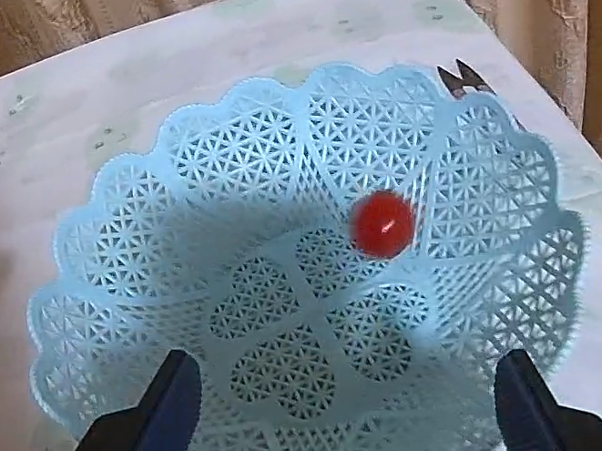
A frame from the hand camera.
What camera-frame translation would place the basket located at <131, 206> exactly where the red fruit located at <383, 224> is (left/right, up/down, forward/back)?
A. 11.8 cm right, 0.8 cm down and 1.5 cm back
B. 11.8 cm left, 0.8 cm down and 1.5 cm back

A

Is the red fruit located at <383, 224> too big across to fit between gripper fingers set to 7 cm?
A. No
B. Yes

A

